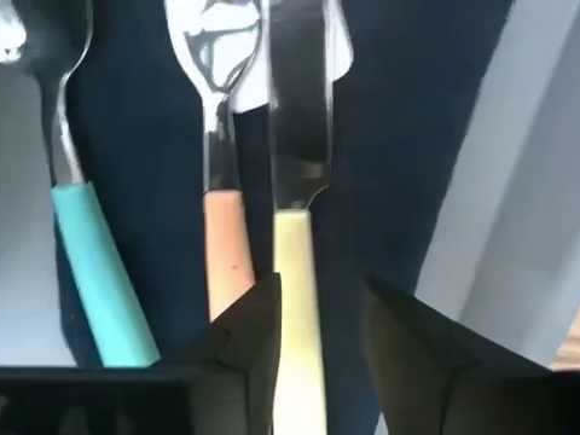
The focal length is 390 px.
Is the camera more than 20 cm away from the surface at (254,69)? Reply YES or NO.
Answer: NO
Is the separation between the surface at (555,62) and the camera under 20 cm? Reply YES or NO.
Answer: YES
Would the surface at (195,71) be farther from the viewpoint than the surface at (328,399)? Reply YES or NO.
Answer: NO
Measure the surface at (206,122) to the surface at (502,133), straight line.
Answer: 8.1 cm
